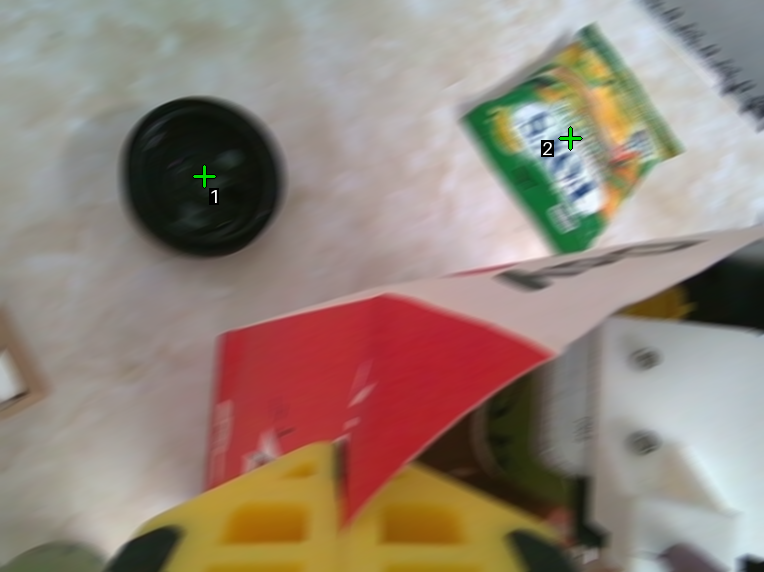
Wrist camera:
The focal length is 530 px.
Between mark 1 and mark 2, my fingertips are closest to mark 1.
